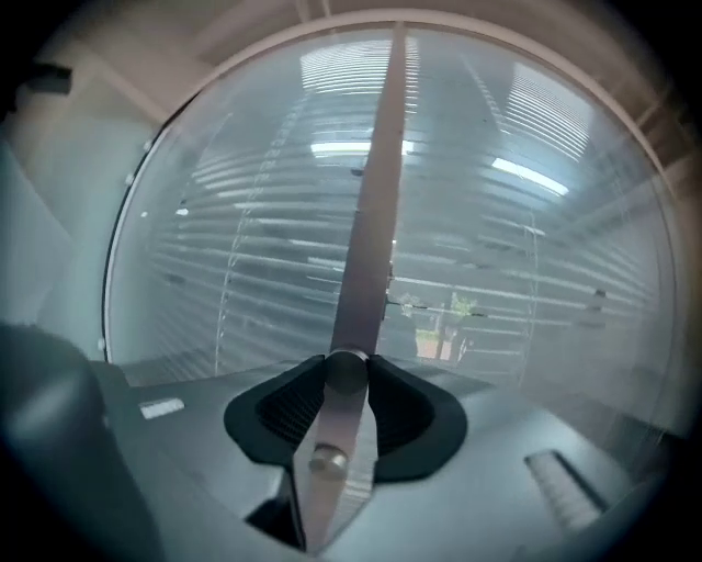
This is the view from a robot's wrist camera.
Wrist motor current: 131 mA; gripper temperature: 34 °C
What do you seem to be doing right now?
You seem to be reaching your gripper towards a round metal knob.
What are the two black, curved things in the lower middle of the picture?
They are your gripper's fingers, with ridged inner surfaces.
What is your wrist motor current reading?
131 mA
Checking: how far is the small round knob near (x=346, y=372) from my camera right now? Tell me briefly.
The small round knob near (x=346, y=372) sits about 101 millimetres away.
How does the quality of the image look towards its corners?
The corners are dark, with the strong vignetting of a wide fisheye lens.
